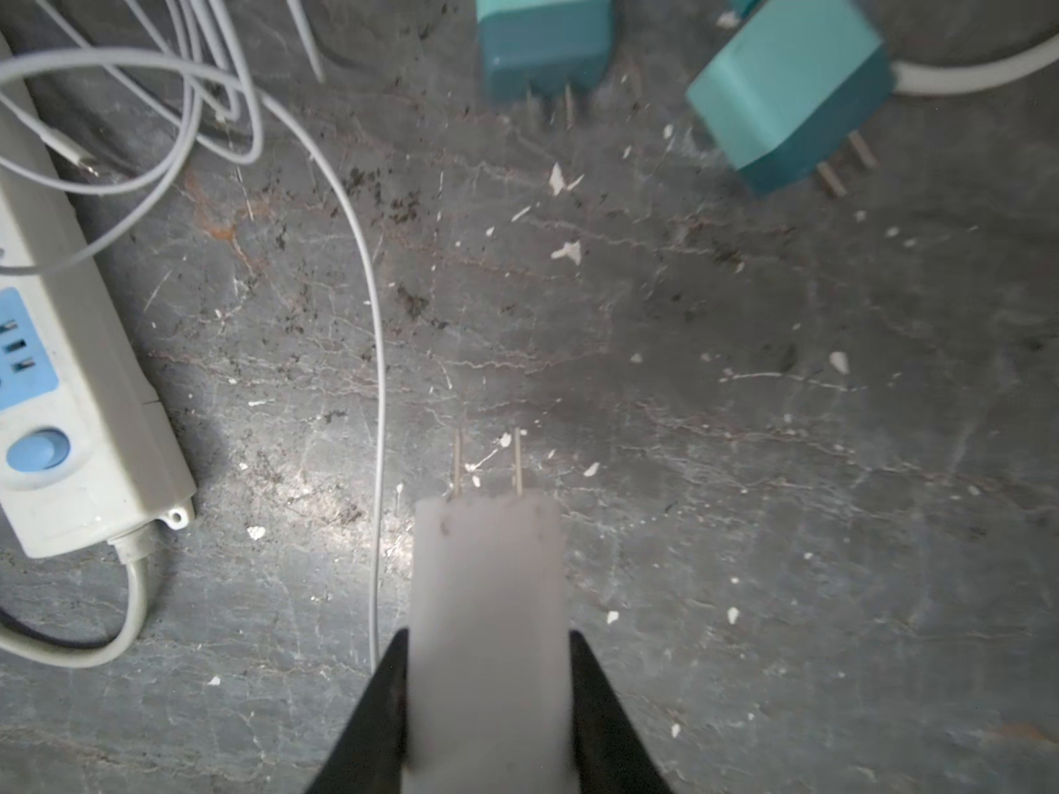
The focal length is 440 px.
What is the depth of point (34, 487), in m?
0.158
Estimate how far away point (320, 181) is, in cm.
16.8
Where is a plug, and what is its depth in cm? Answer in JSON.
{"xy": [792, 87], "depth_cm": 13.3}
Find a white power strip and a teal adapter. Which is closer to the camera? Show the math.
White power strip: pixel (55, 401), depth ≈ 15.5 cm
Teal adapter: pixel (545, 40), depth ≈ 13.4 cm
Comparison: 13.4 < 15.5
Closer: teal adapter
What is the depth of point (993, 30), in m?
0.153
